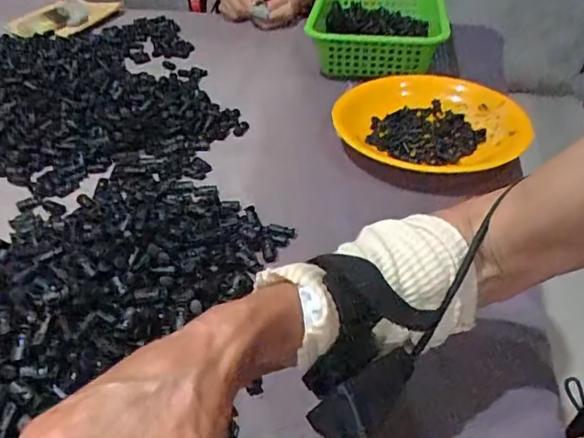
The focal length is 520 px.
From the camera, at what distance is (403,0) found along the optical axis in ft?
3.302

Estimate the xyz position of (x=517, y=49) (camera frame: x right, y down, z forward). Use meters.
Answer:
(0.693, -0.520, 1.601)

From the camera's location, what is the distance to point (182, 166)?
0.659 meters

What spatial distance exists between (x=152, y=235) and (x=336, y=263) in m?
0.280

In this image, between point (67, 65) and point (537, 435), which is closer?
point (537, 435)

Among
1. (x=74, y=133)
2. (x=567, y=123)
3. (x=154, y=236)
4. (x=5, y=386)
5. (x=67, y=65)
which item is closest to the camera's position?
(x=5, y=386)

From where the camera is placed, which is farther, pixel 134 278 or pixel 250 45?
pixel 250 45

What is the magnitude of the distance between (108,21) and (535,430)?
1010 mm

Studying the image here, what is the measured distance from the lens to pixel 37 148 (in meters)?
0.678

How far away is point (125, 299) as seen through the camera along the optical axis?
443 millimetres

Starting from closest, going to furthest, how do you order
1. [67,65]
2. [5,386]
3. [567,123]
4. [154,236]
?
[5,386] → [154,236] → [67,65] → [567,123]

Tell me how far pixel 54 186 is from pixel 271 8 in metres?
0.599

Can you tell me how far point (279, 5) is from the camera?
103.7cm

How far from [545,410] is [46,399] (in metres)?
0.371

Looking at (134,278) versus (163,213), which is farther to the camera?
(163,213)

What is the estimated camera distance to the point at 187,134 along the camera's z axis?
707 millimetres

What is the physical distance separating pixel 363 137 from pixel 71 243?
390mm

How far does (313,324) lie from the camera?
25.0 centimetres

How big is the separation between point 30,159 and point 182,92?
9.13 inches

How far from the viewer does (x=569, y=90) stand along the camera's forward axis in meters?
1.718

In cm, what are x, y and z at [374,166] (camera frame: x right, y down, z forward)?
(10.3, -6.6, 64.8)

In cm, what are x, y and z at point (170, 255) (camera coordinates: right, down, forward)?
(-11.6, 3.4, 49.4)

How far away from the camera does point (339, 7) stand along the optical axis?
1.000m
